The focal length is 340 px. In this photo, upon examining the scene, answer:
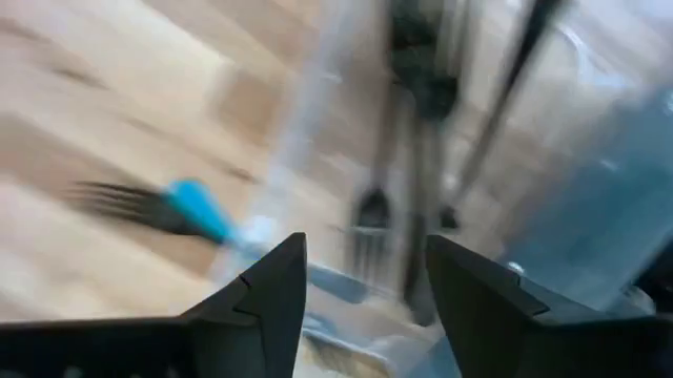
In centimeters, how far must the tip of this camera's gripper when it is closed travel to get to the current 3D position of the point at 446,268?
2.6

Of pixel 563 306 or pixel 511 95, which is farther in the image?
pixel 511 95

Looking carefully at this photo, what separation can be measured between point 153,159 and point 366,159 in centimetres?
12.2

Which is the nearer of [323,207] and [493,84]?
[493,84]

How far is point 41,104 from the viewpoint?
185mm

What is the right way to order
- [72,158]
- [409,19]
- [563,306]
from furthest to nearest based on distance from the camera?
[72,158] > [409,19] > [563,306]

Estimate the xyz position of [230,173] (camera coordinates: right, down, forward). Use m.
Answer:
(-0.065, -0.008, 0.196)

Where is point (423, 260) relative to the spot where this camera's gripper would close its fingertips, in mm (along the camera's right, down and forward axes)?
(40, 27, 104)

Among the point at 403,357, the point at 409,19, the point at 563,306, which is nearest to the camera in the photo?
the point at 563,306

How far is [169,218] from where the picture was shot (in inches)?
8.15

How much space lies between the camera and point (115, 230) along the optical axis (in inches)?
8.30

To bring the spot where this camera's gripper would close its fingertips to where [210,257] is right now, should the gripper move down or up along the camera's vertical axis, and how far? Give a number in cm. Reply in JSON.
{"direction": "down", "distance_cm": 2.6}

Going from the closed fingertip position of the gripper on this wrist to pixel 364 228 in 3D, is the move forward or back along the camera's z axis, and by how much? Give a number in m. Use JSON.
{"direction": "forward", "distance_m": 0.097}

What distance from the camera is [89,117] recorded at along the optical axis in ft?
0.613

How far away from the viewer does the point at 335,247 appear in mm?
211

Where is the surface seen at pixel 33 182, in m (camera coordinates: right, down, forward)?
(-0.185, -0.004, 0.201)

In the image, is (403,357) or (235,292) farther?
(403,357)

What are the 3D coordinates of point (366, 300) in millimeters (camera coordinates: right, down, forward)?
(16, 75, 225)

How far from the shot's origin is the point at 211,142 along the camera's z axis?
0.624 feet

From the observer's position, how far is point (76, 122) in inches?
7.40

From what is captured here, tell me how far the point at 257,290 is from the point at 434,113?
0.146 m

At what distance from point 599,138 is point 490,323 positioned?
168 millimetres

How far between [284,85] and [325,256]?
10.5cm

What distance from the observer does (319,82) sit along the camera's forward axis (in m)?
0.178

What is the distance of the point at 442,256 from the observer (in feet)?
0.299

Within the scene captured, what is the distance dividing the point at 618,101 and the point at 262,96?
18.8 cm

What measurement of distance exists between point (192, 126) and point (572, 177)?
0.216 meters
